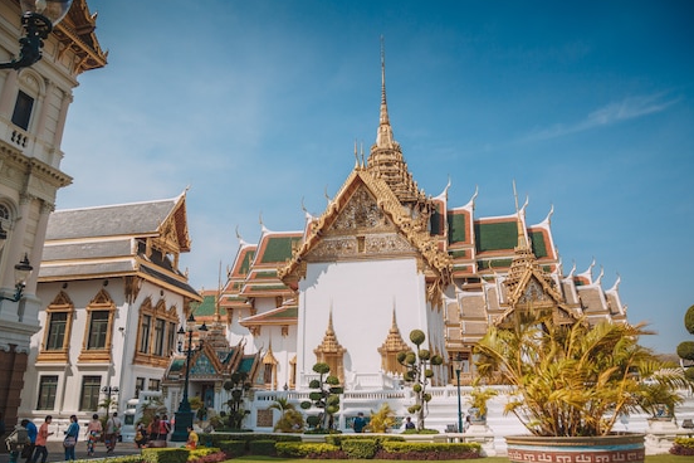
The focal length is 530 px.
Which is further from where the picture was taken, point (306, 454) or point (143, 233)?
point (143, 233)

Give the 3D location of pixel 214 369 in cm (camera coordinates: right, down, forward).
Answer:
(-494, 513, 2012)

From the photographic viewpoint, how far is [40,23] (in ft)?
13.8

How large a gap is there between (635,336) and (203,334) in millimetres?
16522

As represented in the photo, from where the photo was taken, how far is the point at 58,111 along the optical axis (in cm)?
1706

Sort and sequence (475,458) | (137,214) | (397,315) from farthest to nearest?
(137,214)
(397,315)
(475,458)

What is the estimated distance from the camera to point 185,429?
15143 millimetres

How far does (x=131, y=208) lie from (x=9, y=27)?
521 inches

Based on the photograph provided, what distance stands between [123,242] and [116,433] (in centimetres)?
1007

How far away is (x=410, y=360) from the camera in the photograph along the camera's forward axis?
16.8 m

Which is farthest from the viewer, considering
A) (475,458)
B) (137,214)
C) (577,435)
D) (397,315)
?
(137,214)

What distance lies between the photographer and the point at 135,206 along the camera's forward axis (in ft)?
89.8

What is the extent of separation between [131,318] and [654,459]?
768 inches

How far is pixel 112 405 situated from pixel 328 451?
1147 centimetres

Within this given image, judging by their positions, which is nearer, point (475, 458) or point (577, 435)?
point (577, 435)

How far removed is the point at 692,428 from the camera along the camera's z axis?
14.3 metres

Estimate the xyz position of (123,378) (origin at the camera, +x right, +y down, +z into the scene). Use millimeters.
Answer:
(-9117, 5988, 22157)

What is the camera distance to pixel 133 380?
22782 millimetres

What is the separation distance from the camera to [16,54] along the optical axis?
608 inches

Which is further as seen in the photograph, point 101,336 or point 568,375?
point 101,336

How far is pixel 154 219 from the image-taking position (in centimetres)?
2597

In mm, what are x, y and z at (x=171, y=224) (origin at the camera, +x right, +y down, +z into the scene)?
(-8735, -350, 26864)

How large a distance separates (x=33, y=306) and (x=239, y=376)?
663 cm
